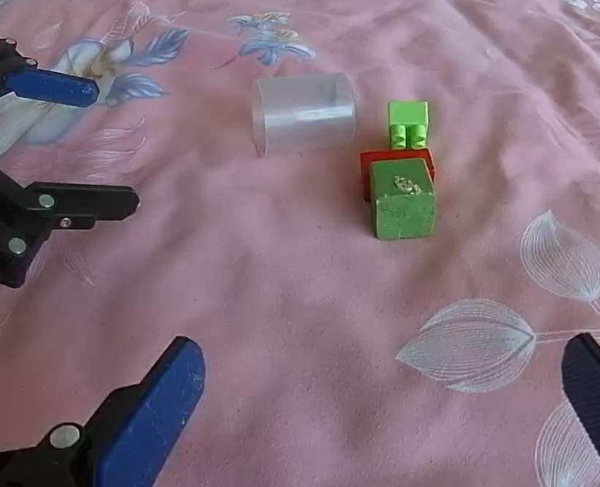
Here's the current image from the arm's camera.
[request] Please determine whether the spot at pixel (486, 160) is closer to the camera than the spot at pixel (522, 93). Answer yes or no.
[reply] Yes
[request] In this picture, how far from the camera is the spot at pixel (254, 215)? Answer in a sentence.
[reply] I'd estimate 24.0 centimetres.
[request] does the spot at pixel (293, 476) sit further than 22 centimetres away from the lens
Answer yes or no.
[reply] No
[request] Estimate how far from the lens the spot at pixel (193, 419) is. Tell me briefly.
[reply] 17.0 centimetres, roughly.
